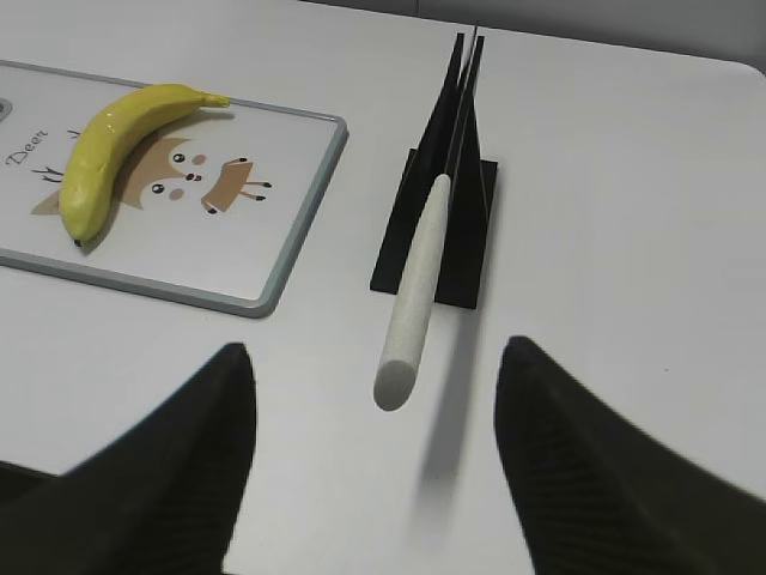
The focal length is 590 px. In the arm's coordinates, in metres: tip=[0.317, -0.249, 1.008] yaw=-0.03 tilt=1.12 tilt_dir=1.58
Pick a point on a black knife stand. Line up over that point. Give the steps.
Black knife stand: at (468, 228)
Spot straight below the gripper: below the image
Gap right in the image: about 0.058 m
Gap up in the image: about 0.247 m
Image right, in the arm's axes = (cos(yaw), sin(yaw)) = (cos(-0.03), sin(-0.03)) = (1.000, -0.030)
Image up, in the arm's axes = (-sin(yaw), cos(yaw)) = (0.030, 1.000)
Move = gap right * image right + gap up * image up = 0.058 * (1.000, -0.030) + 0.247 * (0.030, 1.000) = (0.065, 0.245) m
Goal = tip + move = (0.317, -0.249) + (0.065, 0.245) = (0.382, -0.004) m
Distance to move = sqrt(0.065^2 + 0.245^2) = 0.253 m
Lined up before the move (within 0.02 m)? 0.253 >= 0.02, so no
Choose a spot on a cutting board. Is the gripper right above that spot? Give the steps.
Cutting board: at (293, 204)
Spot straight below the gripper: below the image
Gap right in the image: about -0.076 m
Gap up in the image: about 0.274 m
Image right, in the arm's axes = (cos(yaw), sin(yaw)) = (cos(-0.03), sin(-0.03)) = (1.000, -0.030)
Image up, in the arm's axes = (-sin(yaw), cos(yaw)) = (0.030, 1.000)
Move = gap right * image right + gap up * image up = -0.076 * (1.000, -0.030) + 0.274 * (0.030, 1.000) = (-0.068, 0.276) m
Goal = tip + move = (0.317, -0.249) + (-0.068, 0.276) = (0.249, 0.027) m
Distance to move = sqrt((-0.068)^2 + 0.276^2) = 0.284 m
Lined up (within 0.02 m)? 0.284 >= 0.02, so no
